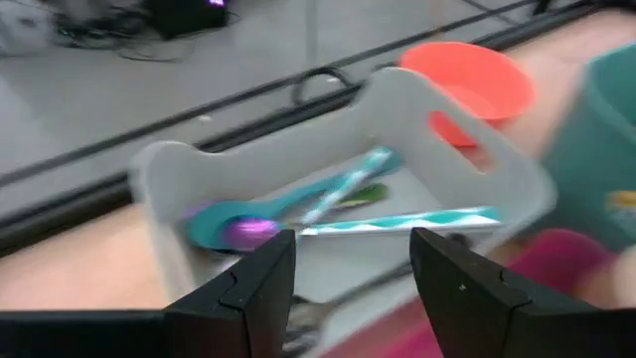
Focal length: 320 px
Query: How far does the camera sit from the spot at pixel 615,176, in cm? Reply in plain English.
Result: 15.5 centimetres or so.
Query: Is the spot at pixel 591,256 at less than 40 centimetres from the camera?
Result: Yes.
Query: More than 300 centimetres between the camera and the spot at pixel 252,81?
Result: No.
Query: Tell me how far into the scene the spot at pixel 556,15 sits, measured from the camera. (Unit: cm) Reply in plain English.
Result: 45.3 centimetres from the camera.
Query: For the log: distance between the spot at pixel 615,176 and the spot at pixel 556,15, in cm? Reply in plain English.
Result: About 42.5 centimetres, straight-line.
